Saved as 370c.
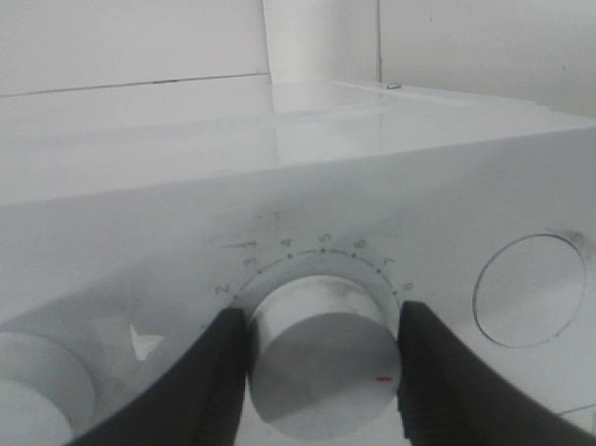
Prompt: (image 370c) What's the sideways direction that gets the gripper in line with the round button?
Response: right

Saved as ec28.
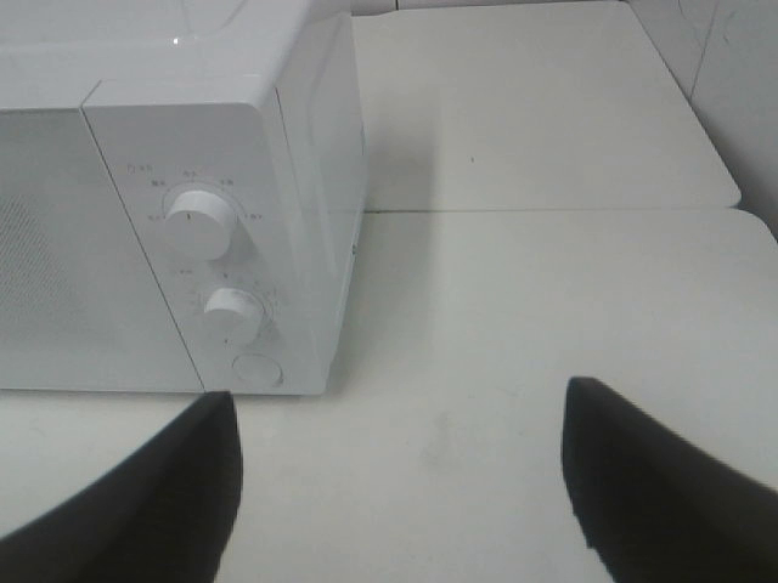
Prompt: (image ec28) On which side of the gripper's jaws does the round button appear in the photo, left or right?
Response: left

